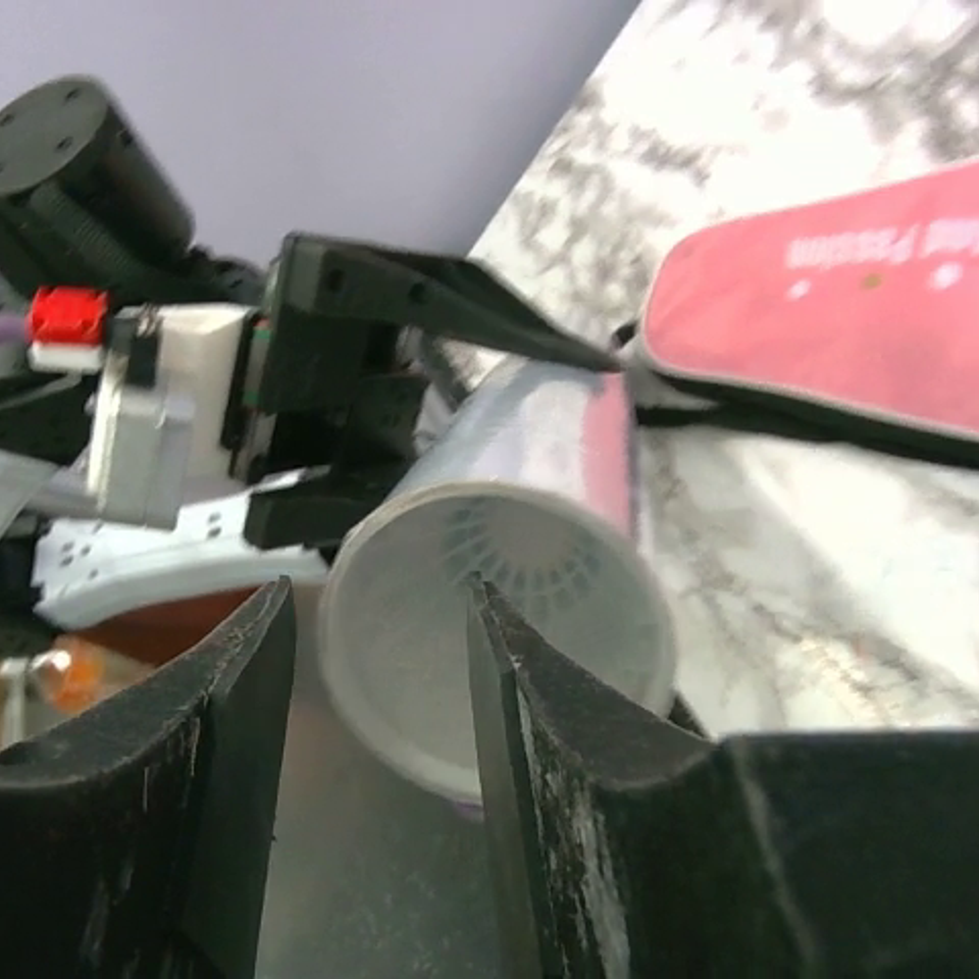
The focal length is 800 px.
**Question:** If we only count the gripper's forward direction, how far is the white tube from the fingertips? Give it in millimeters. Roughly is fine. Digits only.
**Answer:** 31

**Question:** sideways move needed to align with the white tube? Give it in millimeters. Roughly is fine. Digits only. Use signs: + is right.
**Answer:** +36

